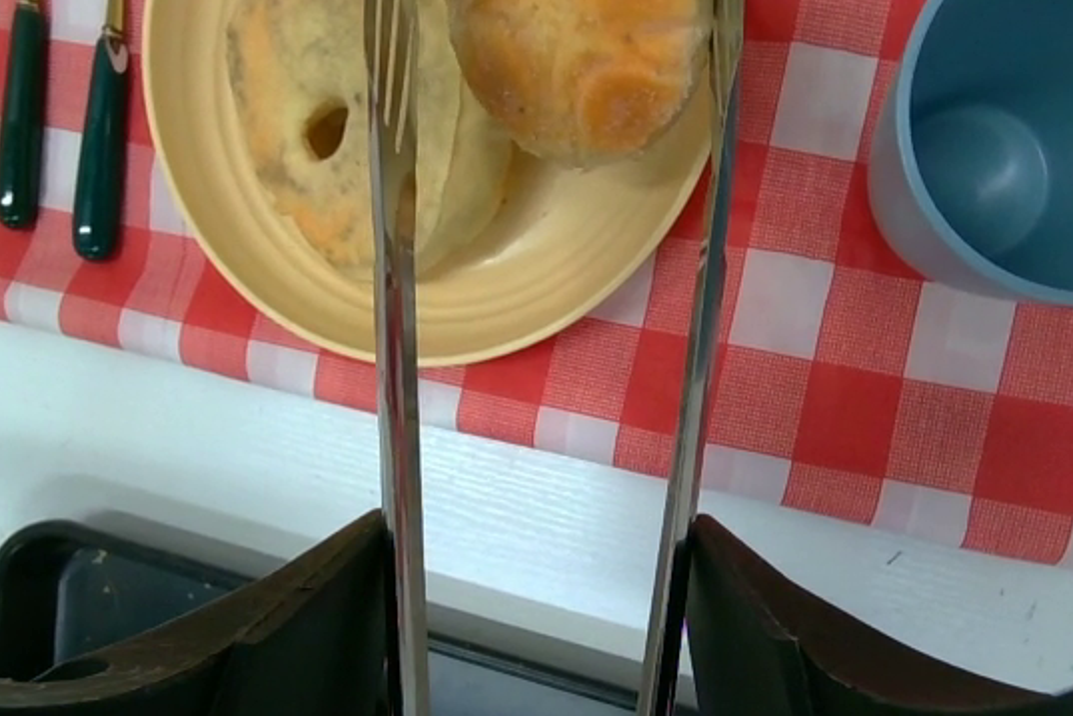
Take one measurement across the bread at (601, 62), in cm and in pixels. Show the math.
Physical size: about 6.3 cm
Endpoints: (458, 62), (704, 62)
Apparent size = 704 - 458 = 246 px
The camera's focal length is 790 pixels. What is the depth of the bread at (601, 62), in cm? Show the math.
Depth = focal length * physical size / apparent size = 790 * 6.3 / 246 = 20.2 cm
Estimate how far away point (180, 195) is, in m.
0.263
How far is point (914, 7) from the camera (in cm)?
23.7
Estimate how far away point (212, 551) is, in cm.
32.2
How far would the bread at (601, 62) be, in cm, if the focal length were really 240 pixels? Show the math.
Depth = focal length * physical size / apparent size = 240 * 6.3 / 246 = 6.1 cm
